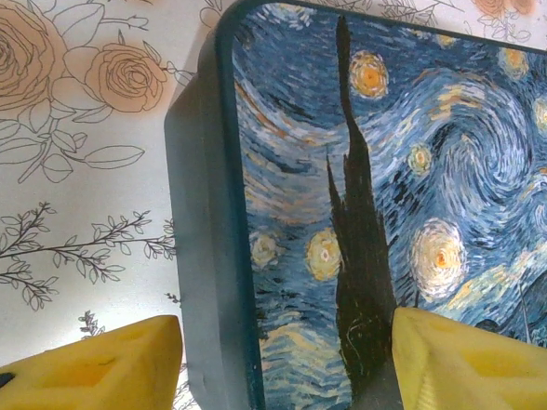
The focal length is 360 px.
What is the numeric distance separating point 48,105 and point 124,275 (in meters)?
0.07

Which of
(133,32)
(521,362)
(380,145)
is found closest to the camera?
(521,362)

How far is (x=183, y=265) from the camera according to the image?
0.13 meters

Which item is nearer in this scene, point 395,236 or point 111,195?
point 395,236

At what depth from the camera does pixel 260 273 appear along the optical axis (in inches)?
3.08

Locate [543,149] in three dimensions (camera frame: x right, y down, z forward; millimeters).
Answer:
(99, -20, 130)

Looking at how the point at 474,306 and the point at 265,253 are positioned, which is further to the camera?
the point at 474,306

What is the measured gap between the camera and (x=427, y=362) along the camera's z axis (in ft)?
0.24

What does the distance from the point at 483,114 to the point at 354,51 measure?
2.08 inches

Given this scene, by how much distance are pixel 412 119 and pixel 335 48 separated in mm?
30

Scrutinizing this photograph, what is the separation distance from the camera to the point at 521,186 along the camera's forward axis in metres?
0.12

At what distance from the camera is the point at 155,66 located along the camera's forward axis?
0.14 meters

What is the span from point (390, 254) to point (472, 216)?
0.118ft

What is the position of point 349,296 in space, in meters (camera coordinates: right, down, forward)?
(0.019, 0.022, 0.089)

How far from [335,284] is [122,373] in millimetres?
49

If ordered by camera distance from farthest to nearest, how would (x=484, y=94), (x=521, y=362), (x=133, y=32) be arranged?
(x=133, y=32), (x=484, y=94), (x=521, y=362)

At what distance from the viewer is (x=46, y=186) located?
12.4 cm

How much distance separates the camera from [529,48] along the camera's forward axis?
0.13 m

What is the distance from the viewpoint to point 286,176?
3.23 inches

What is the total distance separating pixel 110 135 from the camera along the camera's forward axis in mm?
133

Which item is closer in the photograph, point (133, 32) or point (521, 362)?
point (521, 362)

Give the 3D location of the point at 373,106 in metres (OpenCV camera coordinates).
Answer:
(0.026, -0.026, 0.094)
